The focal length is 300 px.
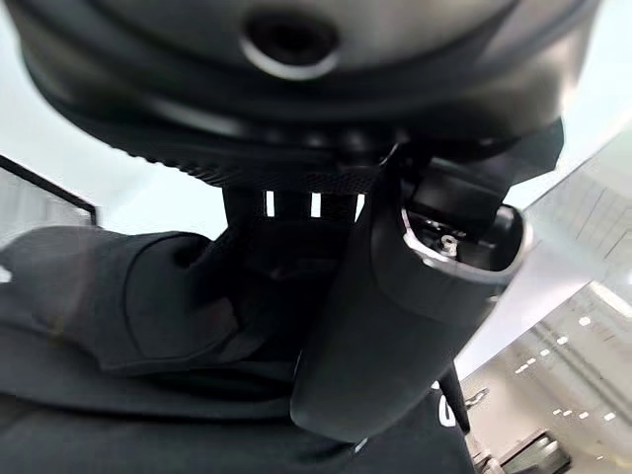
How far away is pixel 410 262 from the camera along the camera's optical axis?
6.1 centimetres

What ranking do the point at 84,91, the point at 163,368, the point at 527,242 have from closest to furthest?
1. the point at 84,91
2. the point at 527,242
3. the point at 163,368

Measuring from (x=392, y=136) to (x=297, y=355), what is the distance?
7.4 cm

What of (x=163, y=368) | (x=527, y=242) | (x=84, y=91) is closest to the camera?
(x=84, y=91)

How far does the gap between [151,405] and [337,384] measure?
64 millimetres

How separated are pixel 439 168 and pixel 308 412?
82mm

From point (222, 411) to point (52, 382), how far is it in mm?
56

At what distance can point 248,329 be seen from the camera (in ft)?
0.329

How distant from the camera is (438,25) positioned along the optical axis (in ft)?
0.135

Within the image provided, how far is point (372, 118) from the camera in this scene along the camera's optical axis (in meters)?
0.055

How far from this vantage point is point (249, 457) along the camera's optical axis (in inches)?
4.25

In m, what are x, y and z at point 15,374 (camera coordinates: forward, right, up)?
(0.097, -0.104, -0.042)

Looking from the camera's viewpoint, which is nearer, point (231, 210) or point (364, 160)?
point (364, 160)

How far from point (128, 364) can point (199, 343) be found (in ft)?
0.075

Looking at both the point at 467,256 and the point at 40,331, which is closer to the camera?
the point at 467,256

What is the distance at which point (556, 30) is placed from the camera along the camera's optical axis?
4.1 centimetres

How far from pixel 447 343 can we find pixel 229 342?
6.8 cm

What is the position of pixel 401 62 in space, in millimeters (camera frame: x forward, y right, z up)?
(46, 11, 28)

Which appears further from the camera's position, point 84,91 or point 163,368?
point 163,368

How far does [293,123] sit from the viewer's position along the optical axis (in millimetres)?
58

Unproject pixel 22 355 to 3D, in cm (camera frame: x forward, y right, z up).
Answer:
(9.9, -10.4, -3.6)

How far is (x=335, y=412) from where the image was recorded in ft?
0.304

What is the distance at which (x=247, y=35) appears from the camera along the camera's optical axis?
4.2 cm
